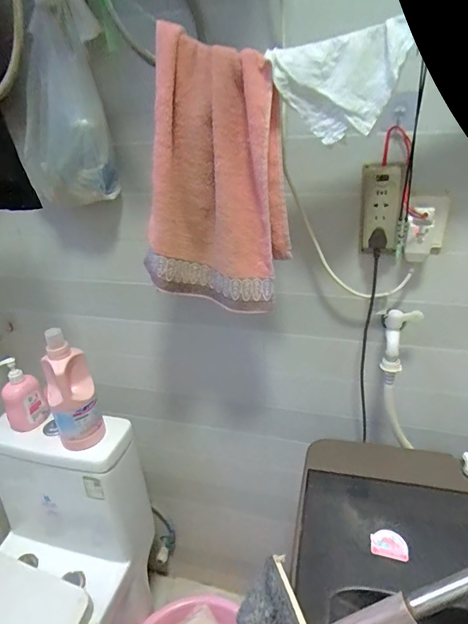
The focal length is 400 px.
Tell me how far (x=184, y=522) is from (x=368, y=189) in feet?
3.687

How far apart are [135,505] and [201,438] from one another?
0.278 meters

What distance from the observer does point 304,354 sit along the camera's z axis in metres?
0.890

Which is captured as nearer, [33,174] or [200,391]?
[33,174]

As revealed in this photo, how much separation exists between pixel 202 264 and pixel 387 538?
0.504 meters

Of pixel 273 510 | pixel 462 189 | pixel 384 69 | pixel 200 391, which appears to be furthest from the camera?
pixel 273 510

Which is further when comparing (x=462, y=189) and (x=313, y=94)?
(x=462, y=189)

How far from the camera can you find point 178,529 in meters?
1.271

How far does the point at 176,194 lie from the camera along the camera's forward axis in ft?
2.030

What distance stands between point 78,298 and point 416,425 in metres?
0.845

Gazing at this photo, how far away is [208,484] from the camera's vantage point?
3.848 feet

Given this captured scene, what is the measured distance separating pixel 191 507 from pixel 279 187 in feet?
3.394

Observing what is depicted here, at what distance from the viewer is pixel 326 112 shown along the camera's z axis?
0.552 m

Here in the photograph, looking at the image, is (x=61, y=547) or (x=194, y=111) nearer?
(x=194, y=111)

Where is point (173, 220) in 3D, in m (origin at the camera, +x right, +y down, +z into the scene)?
(-0.097, -0.147, 0.638)

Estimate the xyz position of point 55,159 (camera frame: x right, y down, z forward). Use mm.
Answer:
(-342, -293, 763)

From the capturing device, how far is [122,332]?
0.988 m

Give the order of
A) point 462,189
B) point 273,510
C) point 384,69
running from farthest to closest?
point 273,510
point 462,189
point 384,69

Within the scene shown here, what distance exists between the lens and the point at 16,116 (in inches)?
24.97

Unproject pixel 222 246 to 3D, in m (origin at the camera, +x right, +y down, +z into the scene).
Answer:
(-0.020, -0.107, 0.652)

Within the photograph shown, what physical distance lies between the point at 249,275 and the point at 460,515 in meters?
0.489

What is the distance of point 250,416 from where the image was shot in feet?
3.300

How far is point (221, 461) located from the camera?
111.3 centimetres
